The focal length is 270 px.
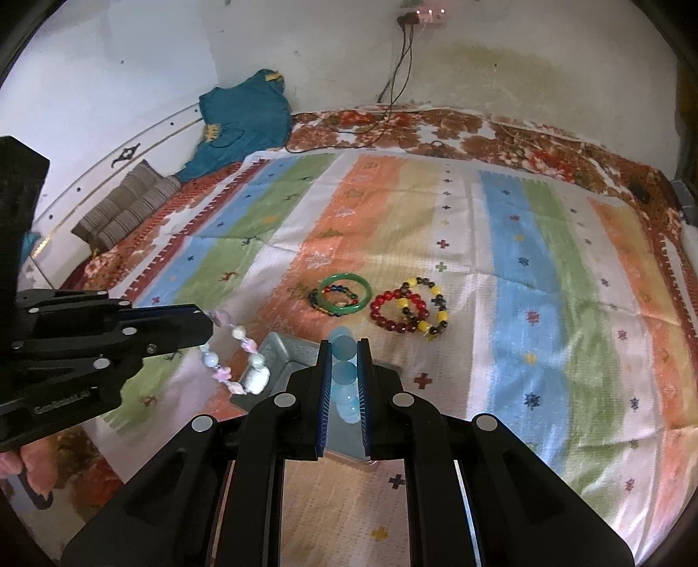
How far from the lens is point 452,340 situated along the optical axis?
29.6 centimetres

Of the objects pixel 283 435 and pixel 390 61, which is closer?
pixel 283 435

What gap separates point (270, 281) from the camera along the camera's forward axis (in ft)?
1.309

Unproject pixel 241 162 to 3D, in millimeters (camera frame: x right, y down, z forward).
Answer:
(-357, -409, 781)

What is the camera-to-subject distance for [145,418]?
24.6 centimetres

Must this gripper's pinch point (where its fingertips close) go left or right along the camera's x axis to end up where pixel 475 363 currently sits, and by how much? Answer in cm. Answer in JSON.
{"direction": "right", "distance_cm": 14.2}

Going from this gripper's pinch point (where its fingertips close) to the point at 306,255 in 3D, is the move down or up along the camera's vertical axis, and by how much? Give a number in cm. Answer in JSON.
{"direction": "up", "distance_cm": 8.4}

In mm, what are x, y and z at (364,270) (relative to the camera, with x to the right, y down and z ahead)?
(23, -21, 395)

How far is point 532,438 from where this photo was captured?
0.656ft

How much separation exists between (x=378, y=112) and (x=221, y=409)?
1.009 metres

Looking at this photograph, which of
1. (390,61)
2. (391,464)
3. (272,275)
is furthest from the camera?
(390,61)

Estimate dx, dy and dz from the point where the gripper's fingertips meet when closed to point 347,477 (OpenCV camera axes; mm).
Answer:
(-2, 147, 80)

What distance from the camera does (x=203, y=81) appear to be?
0.845 meters

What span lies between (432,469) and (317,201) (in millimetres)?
539

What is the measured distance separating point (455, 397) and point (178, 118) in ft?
4.301

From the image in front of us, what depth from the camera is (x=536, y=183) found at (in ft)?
1.731

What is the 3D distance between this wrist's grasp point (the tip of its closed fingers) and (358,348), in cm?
1.7

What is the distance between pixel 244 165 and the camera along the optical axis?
768 millimetres

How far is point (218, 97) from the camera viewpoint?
87.7cm

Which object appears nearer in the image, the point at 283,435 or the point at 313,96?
the point at 283,435

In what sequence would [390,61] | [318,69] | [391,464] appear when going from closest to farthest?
[391,464], [390,61], [318,69]

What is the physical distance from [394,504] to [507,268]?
35.1cm

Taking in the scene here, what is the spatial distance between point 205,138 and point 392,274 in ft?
3.130

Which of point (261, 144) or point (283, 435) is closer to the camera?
point (283, 435)

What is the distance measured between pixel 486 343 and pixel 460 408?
9.5cm

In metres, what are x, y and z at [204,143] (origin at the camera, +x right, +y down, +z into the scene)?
(-0.548, -0.542, 0.814)

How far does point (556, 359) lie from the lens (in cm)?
25.5
